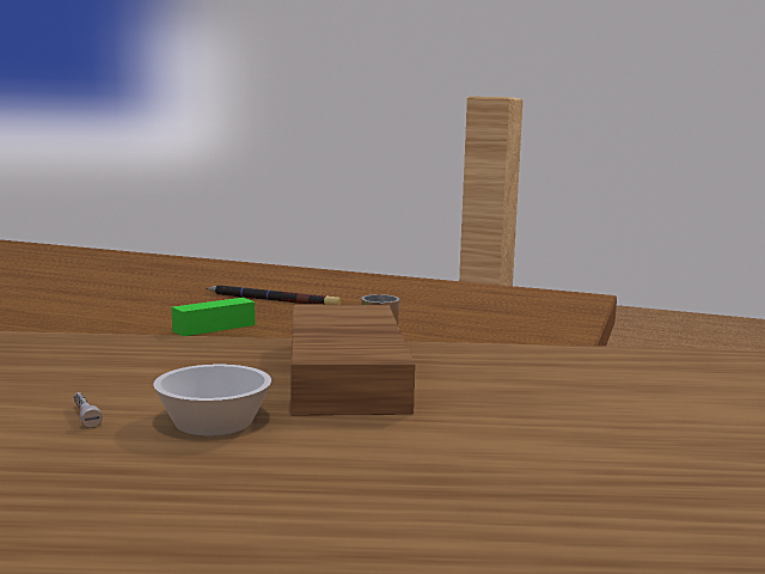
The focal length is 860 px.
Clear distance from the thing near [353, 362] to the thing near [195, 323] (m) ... 0.068
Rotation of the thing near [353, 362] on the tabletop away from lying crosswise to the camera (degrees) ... 85
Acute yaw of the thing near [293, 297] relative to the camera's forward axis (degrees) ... 70
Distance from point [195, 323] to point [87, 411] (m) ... 0.201
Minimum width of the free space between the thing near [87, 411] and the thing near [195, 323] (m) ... 0.159
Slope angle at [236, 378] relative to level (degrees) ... 66
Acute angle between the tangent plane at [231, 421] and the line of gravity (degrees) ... 26
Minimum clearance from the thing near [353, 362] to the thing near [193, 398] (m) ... 0.011
